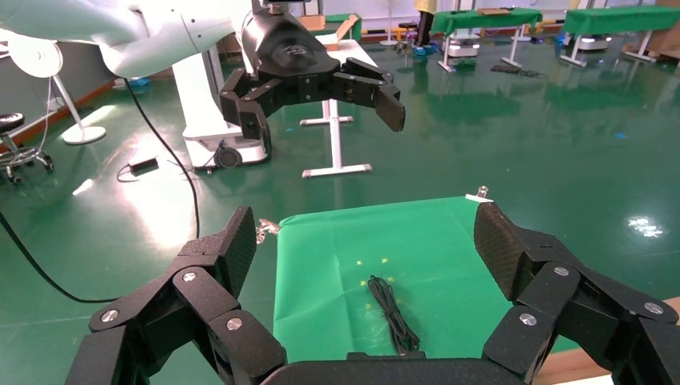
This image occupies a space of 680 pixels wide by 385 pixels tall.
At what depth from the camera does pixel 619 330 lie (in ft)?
0.292

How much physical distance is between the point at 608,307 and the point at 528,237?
0.032 m

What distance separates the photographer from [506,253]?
12.2 cm

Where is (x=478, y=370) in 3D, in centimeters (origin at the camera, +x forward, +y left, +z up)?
(6.6, -2.6, -3.3)

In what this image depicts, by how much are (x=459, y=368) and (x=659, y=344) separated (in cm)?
4.8

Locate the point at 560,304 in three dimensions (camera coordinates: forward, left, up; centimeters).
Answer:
(8.5, -5.4, -2.7)

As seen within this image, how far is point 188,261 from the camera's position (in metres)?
0.109

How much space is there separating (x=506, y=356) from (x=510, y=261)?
55 mm

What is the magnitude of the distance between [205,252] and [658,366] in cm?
12.0

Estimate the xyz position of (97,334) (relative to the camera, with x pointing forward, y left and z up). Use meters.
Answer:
(0.080, 0.057, -0.032)

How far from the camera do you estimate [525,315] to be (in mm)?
81

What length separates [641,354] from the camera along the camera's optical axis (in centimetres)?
8.0

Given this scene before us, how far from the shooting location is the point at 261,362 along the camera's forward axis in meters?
0.071

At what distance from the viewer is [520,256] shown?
0.112 m

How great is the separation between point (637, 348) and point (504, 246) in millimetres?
47

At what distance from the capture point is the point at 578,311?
94 millimetres

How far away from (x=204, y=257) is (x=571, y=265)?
11.1 centimetres

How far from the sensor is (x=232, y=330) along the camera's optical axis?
0.262 ft
